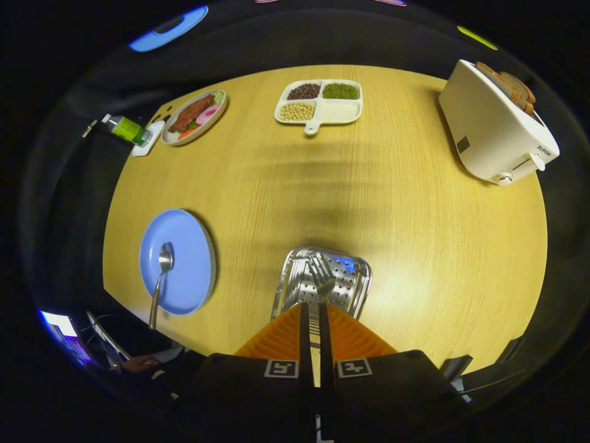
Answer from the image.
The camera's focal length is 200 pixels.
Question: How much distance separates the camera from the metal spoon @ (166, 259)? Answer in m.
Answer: 0.318m

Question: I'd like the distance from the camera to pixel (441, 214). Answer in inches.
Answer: 8.6in

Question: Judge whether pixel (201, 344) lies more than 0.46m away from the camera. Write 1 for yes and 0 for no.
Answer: 0

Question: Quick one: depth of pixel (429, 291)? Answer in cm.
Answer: 20.4cm

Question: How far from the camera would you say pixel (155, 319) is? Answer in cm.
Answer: 26.6cm

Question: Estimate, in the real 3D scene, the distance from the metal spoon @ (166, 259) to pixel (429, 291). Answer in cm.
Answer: 43.4cm

